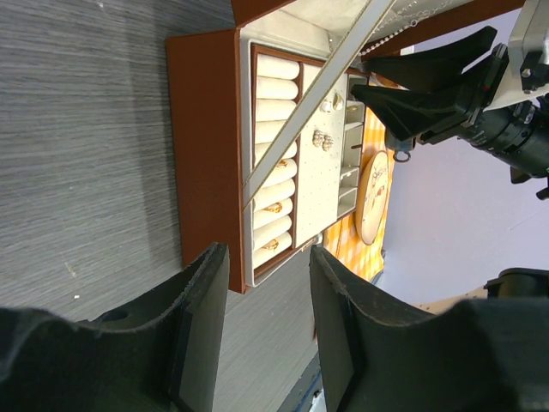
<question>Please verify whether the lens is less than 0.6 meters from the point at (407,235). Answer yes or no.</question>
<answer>no</answer>
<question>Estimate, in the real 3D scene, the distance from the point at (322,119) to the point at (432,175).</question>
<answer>~716 millimeters</answer>
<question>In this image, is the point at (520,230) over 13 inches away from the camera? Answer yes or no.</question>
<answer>yes</answer>
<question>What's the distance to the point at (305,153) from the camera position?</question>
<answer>~275 millimeters</answer>
